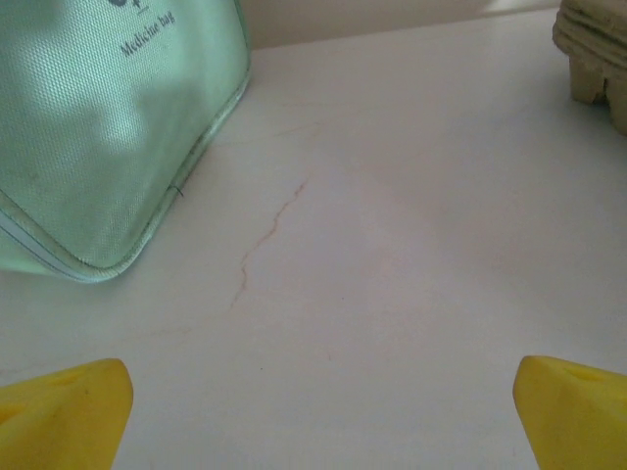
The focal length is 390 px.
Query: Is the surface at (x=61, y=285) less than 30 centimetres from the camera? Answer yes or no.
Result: yes
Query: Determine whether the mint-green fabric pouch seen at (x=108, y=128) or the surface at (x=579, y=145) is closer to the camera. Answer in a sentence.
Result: Between the mint-green fabric pouch seen at (x=108, y=128) and the surface at (x=579, y=145), the one that comes first in depth is the mint-green fabric pouch seen at (x=108, y=128).
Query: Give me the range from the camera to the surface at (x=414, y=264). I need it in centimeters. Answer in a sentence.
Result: The depth at the surface at (x=414, y=264) is 19 centimetres.
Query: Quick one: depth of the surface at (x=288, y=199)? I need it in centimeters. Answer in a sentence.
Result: The camera is separated from the surface at (x=288, y=199) by 24 centimetres.
